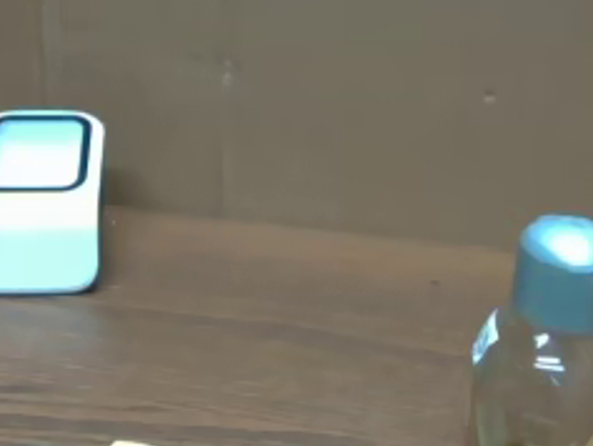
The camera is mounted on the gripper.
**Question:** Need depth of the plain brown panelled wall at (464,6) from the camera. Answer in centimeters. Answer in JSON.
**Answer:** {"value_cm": 55.4}

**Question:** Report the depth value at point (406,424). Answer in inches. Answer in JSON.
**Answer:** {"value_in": 16.3}

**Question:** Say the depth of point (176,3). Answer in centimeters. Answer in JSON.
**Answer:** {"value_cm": 59.3}

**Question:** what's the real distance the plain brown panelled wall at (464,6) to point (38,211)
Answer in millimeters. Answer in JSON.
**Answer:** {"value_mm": 310}

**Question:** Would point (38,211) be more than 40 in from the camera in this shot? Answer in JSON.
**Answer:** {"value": false}

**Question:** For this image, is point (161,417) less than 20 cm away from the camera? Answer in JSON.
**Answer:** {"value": false}

